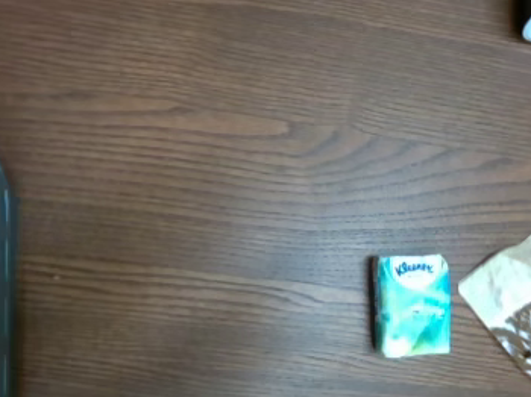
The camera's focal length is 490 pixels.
Planning a pinch grasp on the teal packet: how wide is it?
54 millimeters
Distance of the teal packet from the lens?
356 millimeters
